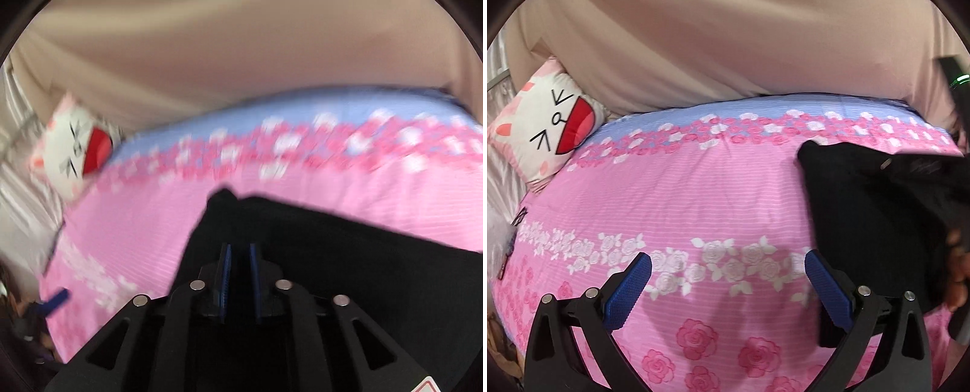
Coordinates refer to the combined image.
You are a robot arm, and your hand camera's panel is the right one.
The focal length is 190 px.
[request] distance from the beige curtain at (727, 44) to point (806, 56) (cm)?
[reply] 16.5 cm
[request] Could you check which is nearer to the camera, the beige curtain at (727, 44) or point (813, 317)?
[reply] point (813, 317)
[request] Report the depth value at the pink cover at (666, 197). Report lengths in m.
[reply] 0.261 m
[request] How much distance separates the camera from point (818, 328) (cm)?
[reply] 12.4 cm
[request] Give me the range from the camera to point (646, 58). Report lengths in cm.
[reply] 34.2 cm
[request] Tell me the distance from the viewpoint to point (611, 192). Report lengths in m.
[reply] 0.293 m
